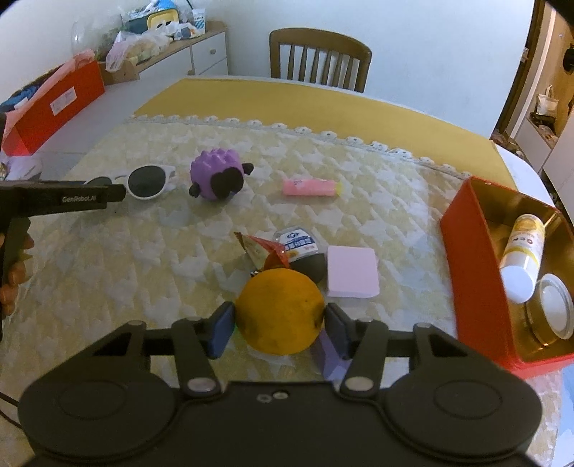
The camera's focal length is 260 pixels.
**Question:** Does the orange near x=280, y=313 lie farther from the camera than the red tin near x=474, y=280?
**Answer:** no

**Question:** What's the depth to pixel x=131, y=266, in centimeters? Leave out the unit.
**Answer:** 21.2

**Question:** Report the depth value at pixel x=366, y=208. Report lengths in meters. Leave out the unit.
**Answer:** 0.255

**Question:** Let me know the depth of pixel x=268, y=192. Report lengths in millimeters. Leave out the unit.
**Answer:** 265

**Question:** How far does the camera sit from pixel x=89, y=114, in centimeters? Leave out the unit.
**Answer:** 42.7

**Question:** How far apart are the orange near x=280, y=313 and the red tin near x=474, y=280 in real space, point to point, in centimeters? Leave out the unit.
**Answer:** 16.3

